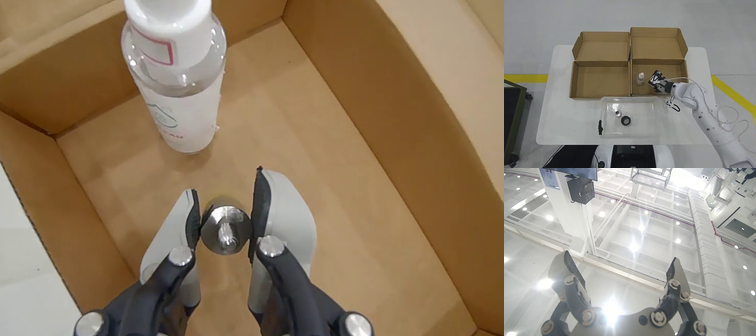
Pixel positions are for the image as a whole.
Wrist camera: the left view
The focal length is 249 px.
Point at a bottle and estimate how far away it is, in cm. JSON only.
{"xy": [177, 57], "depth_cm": 8.2}
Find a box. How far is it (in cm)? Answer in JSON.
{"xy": [429, 108], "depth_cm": 14.2}
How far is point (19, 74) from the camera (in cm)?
11.9
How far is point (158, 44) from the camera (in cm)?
7.7
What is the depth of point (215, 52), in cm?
9.4
